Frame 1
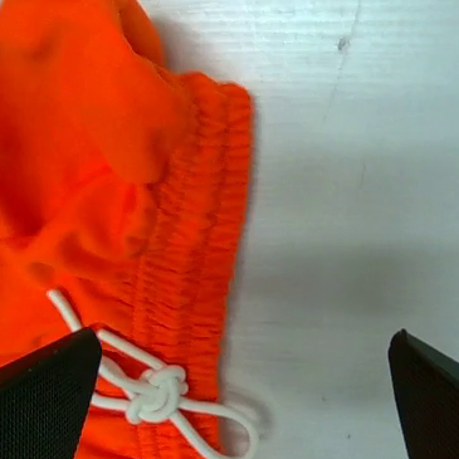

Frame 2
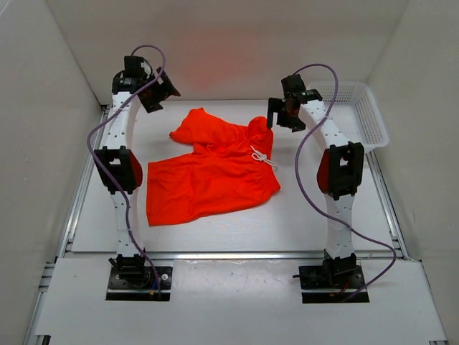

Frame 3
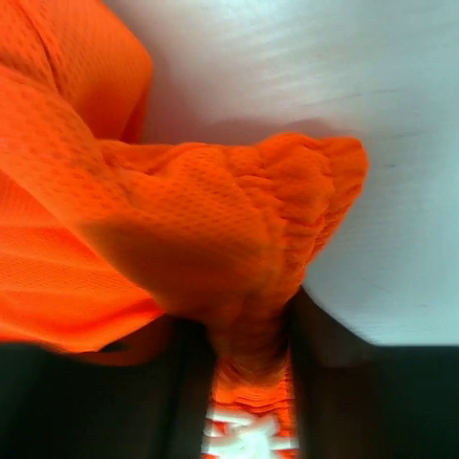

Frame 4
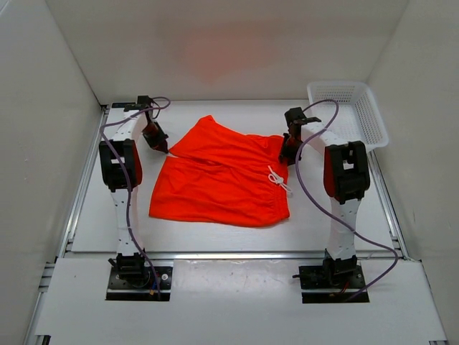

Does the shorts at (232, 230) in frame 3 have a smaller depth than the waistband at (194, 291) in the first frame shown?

yes

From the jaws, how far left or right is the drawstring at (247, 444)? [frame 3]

0.4 cm to the left

